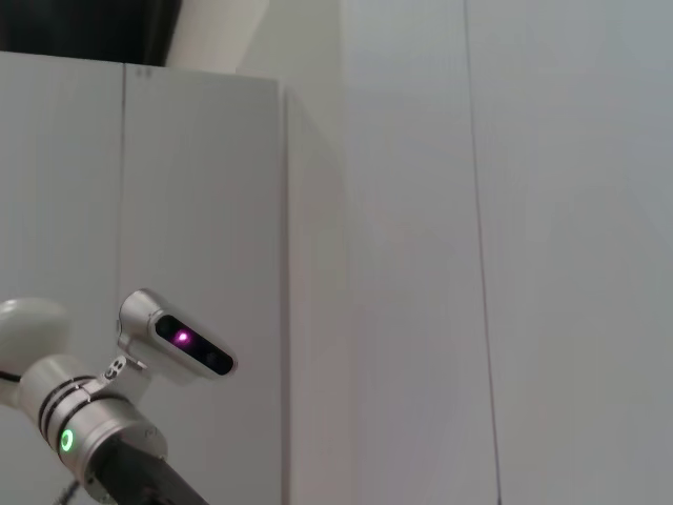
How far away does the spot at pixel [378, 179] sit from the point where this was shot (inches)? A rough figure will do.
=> 39
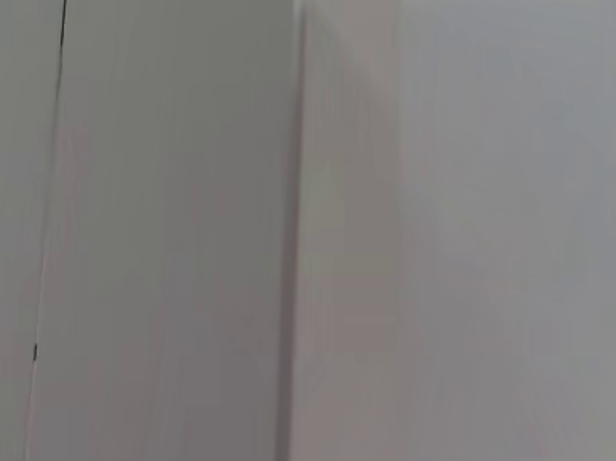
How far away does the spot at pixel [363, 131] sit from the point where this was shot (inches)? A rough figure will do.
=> 48
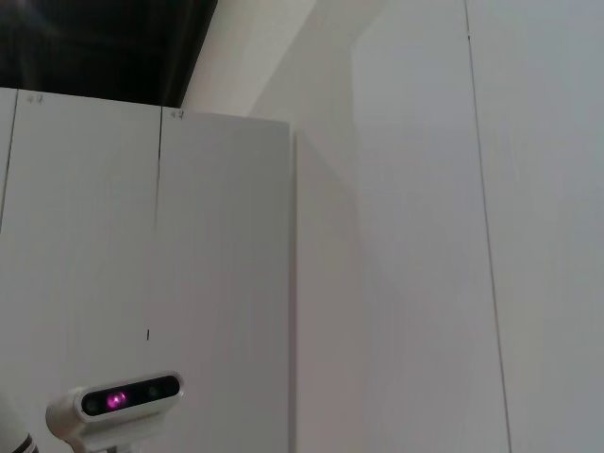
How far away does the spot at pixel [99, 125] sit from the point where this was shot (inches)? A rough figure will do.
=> 60
